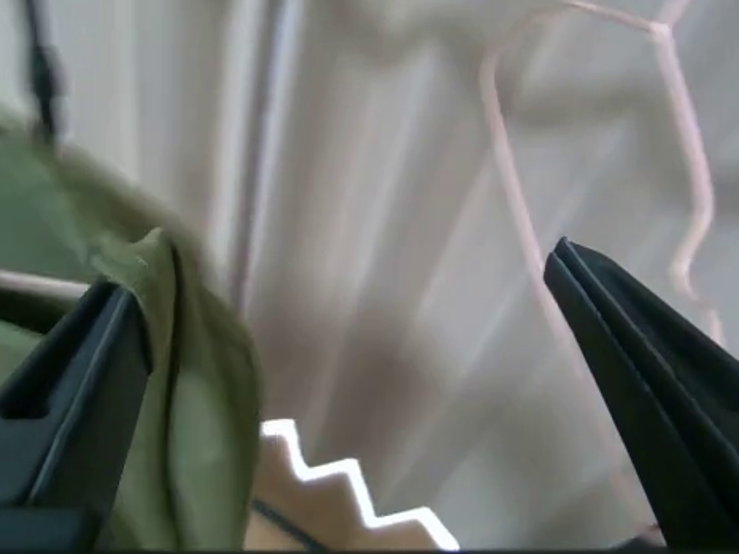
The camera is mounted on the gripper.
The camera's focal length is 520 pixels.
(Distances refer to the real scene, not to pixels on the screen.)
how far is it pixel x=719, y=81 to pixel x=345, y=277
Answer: Roughly 47.9 centimetres.
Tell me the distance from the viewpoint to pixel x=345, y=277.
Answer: Roughly 76.5 centimetres.
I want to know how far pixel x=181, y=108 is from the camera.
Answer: Roughly 63.3 centimetres.
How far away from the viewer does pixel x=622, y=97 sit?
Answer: Roughly 50.2 centimetres.
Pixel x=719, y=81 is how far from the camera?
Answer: Roughly 47.1 centimetres.
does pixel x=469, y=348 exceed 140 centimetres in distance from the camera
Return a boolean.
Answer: False
